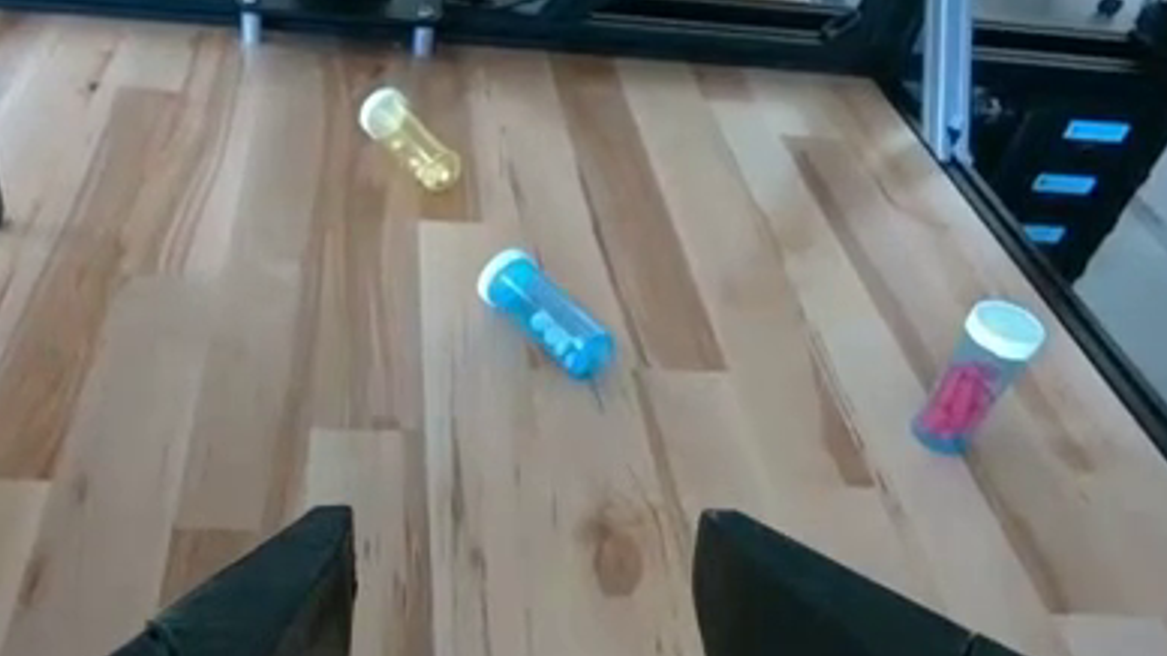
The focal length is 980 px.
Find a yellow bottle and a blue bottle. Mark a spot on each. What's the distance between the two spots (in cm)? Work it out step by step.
Yellow bottle: pixel (392, 124), depth ~ 51.3 cm
Blue bottle: pixel (518, 290), depth ~ 42.1 cm
Difference in the image plane ~ 11.4 cm
Depth difference = 51.3 - 42.1 = 9.2 cm
Distance = sqrt(difference in the image plane**2 + depth difference**2) = sqrt(11.4**2 + 9.2**2) = 14.6 cm
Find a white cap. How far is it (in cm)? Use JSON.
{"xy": [1000, 323], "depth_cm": 36.7}
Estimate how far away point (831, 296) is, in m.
0.473
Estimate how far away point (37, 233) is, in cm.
44.3
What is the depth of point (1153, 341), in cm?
201.0
